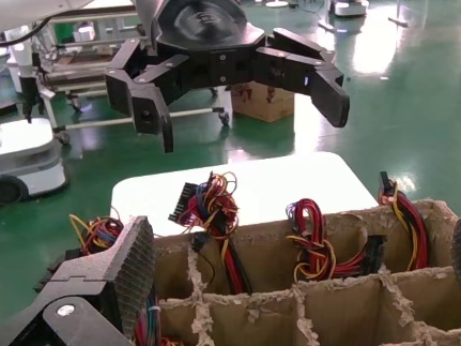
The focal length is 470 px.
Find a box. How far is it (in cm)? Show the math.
Position in the image: (262, 102)
Opposite edges: (232, 95), (293, 109)
Size in the image = √((293 − 232)² + (109 − 95)²) = 63 px
Physical size ≈ 46.5 cm
Depth = focal length × physical size ÷ size in the image = 470 × 46.5 ÷ 63 = 346.9 cm
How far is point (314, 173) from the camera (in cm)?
113.7
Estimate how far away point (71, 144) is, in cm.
322.1
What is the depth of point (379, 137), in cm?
320.0
